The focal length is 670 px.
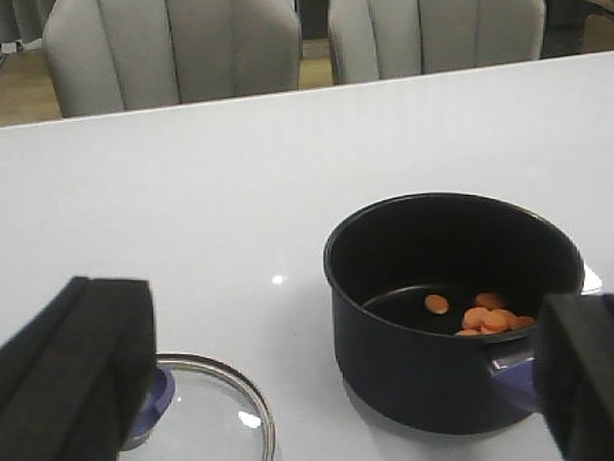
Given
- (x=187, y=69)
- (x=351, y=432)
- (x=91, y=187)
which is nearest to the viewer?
(x=351, y=432)

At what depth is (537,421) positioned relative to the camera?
0.436 m

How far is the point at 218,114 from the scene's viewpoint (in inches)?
35.77

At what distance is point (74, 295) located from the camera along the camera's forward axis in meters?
0.103

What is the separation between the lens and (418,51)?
4.720ft

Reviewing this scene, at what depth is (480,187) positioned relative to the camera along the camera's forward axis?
2.300ft

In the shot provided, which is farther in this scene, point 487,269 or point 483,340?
point 487,269

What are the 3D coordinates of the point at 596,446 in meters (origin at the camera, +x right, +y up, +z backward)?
(0.036, -0.027, -0.086)

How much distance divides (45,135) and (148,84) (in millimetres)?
523

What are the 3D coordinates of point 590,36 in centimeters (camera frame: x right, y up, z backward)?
(79.9, 54.7, -182.8)

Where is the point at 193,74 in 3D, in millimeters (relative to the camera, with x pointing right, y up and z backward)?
(-233, 321, -1382)

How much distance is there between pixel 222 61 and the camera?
1.364 meters

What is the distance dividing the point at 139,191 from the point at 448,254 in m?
0.358

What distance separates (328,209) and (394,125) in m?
0.223

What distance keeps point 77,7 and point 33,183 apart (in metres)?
0.610

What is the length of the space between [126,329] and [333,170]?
66.1 centimetres

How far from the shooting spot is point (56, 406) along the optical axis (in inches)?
3.22

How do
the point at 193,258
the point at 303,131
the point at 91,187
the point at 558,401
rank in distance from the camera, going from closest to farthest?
the point at 558,401
the point at 193,258
the point at 91,187
the point at 303,131

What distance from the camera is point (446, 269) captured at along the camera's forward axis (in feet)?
1.781

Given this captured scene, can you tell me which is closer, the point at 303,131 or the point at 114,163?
the point at 114,163

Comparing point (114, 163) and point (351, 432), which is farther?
point (114, 163)

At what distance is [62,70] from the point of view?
122.9cm

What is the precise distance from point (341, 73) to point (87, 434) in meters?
1.287
